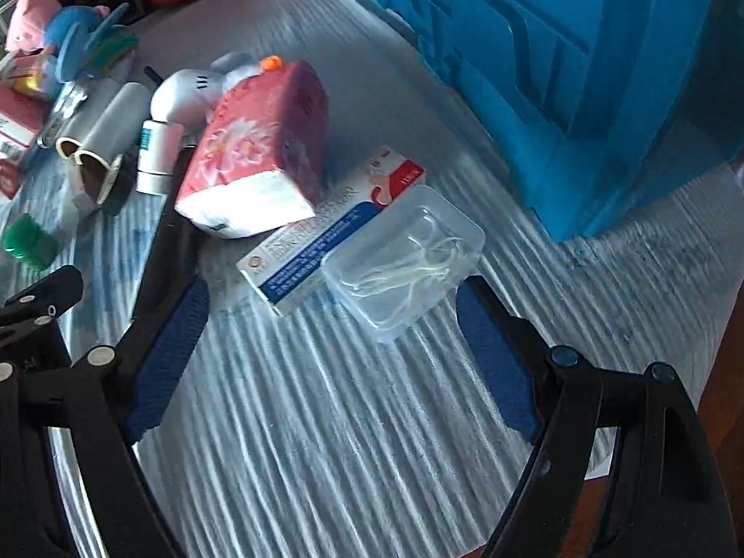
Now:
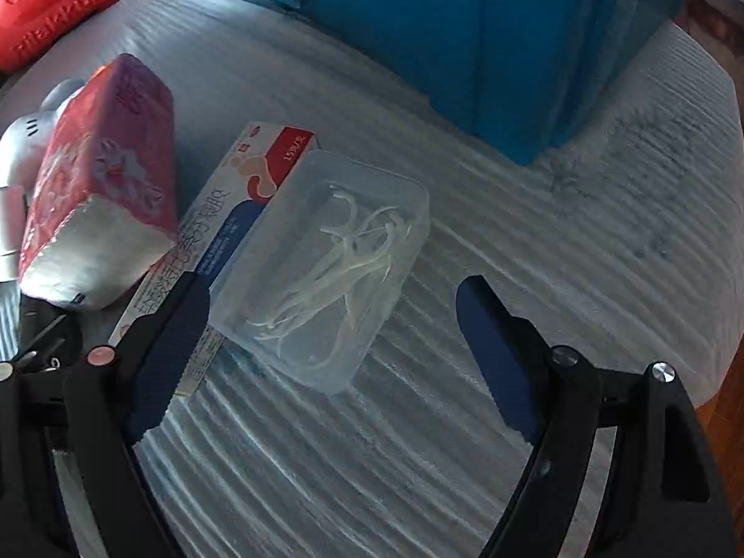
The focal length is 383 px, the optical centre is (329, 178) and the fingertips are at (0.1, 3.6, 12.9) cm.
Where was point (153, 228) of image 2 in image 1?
[306, 201]
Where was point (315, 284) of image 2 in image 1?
[393, 271]
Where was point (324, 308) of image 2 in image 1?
[394, 288]
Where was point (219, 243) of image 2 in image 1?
[342, 224]
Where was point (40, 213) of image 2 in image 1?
[220, 162]
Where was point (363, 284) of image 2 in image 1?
[424, 281]
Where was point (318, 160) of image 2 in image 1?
[422, 191]
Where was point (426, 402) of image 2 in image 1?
[436, 373]
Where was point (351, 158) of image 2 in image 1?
[443, 197]
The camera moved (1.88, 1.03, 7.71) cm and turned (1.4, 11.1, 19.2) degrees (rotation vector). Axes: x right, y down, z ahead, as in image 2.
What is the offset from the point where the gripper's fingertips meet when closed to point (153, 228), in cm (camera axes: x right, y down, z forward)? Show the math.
Match in image 1: (306, 201)
Lens distortion: too large to triangulate
Depth ≈ 12.8 cm
Right of the camera ≈ -6.4 cm
Down from the camera ≈ 1.8 cm
From the fingertips = (right, down, depth) − fingertips = (-6.4, 1.8, 12.8) − (0.1, 3.6, 12.9) = (-6.5, -1.8, -0.1) cm
Between the fingers? no
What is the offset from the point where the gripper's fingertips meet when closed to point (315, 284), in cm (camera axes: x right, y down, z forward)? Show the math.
Match in image 1: (393, 271)
Lens distortion: too large to triangulate
Depth ≈ 14.4 cm
Right of the camera = (x − centre x) × depth / focal length = (315 − 329) × 14.4 / 383 = -0.5 cm
Down from the camera = (y − centre y) × depth / focal length = (284 − 178) × 14.4 / 383 = 4.0 cm
From the fingertips = (right, down, depth) − fingertips = (-0.5, 4.0, 14.4) − (0.1, 3.6, 12.9) = (-0.6, 0.4, 1.5) cm
Between the fingers? maybe
